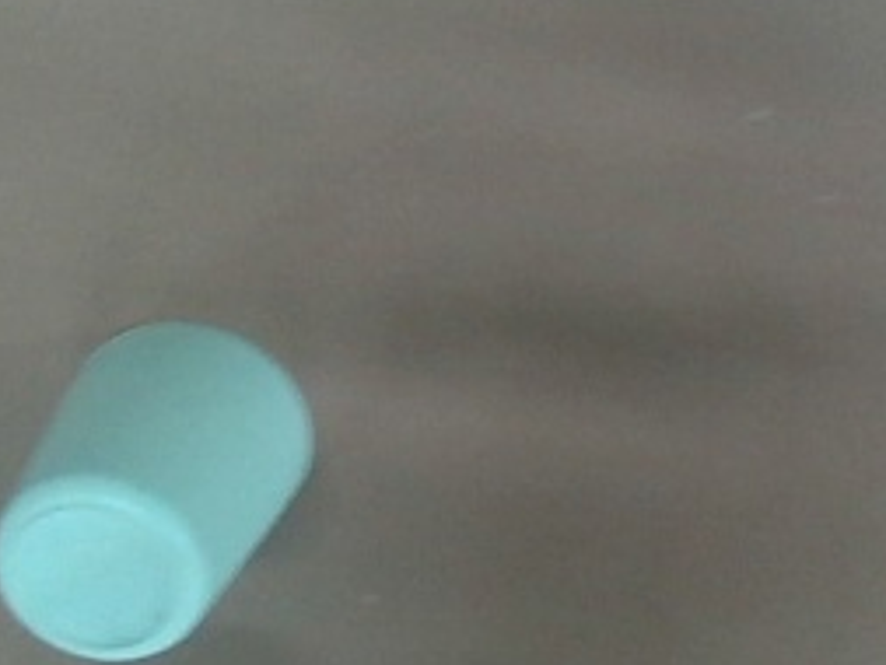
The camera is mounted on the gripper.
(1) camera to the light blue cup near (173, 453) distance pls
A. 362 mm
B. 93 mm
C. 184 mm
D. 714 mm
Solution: A
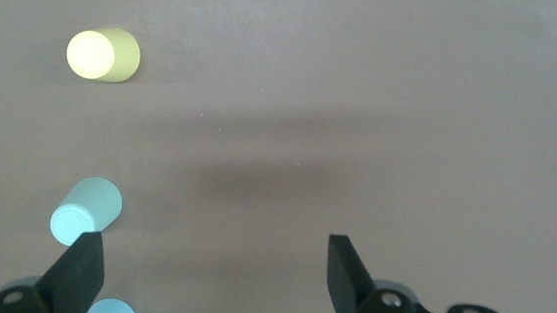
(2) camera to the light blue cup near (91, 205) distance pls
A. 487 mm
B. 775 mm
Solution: A
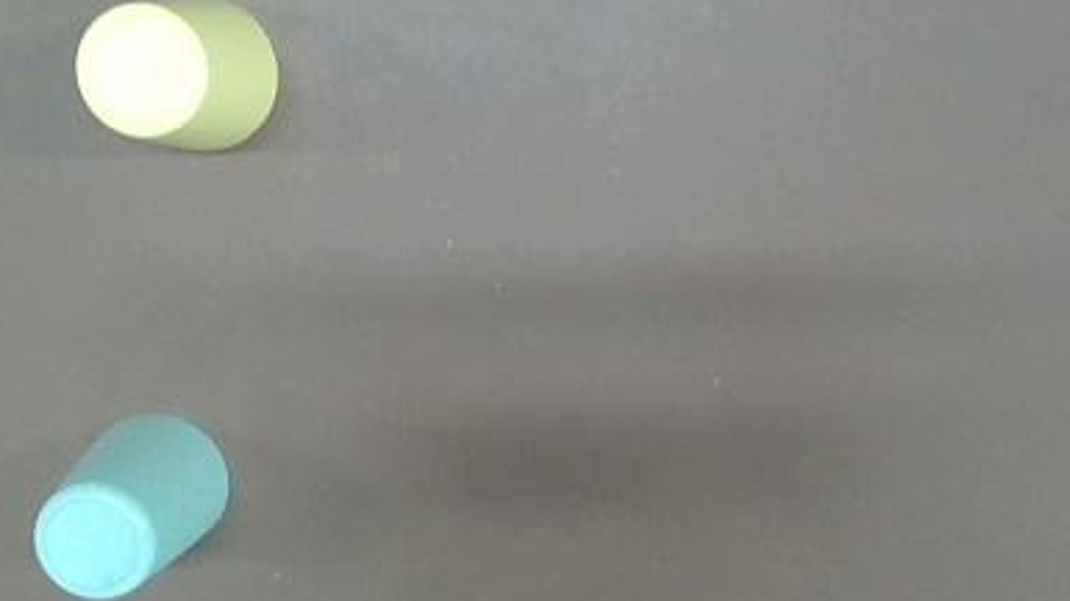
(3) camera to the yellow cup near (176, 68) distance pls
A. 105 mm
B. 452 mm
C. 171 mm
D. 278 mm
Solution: B
